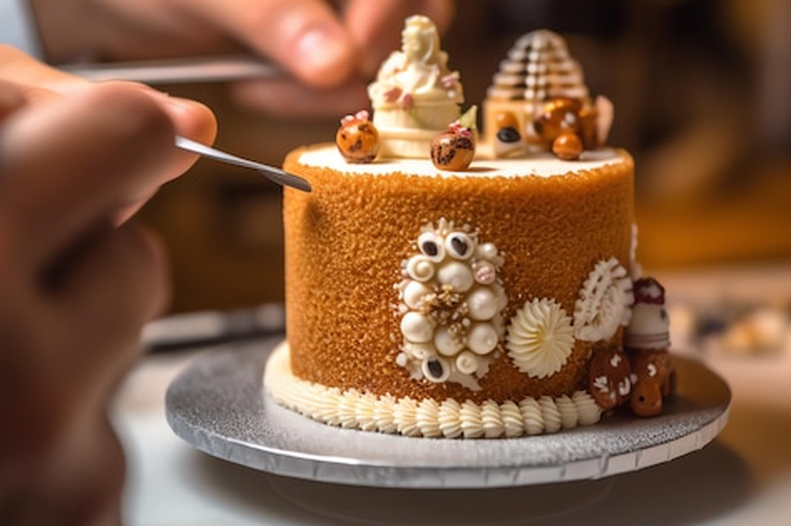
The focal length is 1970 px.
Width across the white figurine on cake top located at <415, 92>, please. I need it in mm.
I'd put it at 29 millimetres.

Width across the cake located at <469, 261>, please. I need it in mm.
I'd put it at 109 millimetres.

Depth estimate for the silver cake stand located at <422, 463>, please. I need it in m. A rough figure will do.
Depth: 0.53 metres.

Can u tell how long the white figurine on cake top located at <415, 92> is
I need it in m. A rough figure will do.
Estimated 0.04 metres.

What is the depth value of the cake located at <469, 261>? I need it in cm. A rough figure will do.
The depth is 56 centimetres.

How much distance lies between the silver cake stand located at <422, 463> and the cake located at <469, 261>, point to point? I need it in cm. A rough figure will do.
I get 6 centimetres.

